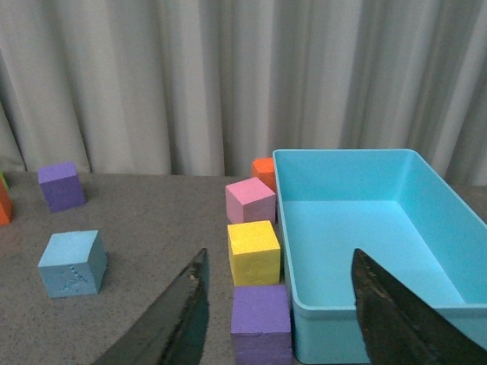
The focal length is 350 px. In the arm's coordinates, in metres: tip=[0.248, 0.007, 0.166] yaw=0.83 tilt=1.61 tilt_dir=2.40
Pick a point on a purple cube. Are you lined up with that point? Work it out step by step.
Purple cube: at (262, 323)
Spot straight below the gripper: below the image
Offset right in the image ~ 0.003 m
Offset up in the image ~ 0.154 m
Image right, in the arm's axes = (cos(yaw), sin(yaw)) = (cos(0.83), sin(0.83)) = (0.675, 0.738)
Image up, in the arm's axes = (-sin(yaw), cos(yaw)) = (-0.738, 0.675)
Move = offset right * image right + offset up * image up = 0.003 * (0.675, 0.738) + 0.154 * (-0.738, 0.675) = (-0.112, 0.106) m
Goal = tip + move = (0.248, 0.007) + (-0.112, 0.106) = (0.136, 0.113) m
Distance to move = sqrt((-0.112)**2 + 0.106**2) = 0.154 m
Lined up (within 0.02 m)? 0.154 >= 0.02, so no
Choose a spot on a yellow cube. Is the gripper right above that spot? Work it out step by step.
Yellow cube: at (253, 252)
Spot straight below the gripper: below the image
Offset right in the image ~ -0.004 m
Offset up in the image ~ 0.254 m
Image right, in the arm's axes = (cos(yaw), sin(yaw)) = (cos(0.83), sin(0.83)) = (0.675, 0.738)
Image up, in the arm's axes = (-sin(yaw), cos(yaw)) = (-0.738, 0.675)
Move = offset right * image right + offset up * image up = -0.004 * (0.675, 0.738) + 0.254 * (-0.738, 0.675) = (-0.190, 0.168) m
Goal = tip + move = (0.248, 0.007) + (-0.190, 0.168) = (0.058, 0.175) m
Distance to move = sqrt((-0.190)**2 + 0.168**2) = 0.254 m
Lined up (within 0.02 m)? 0.254 >= 0.02, so no
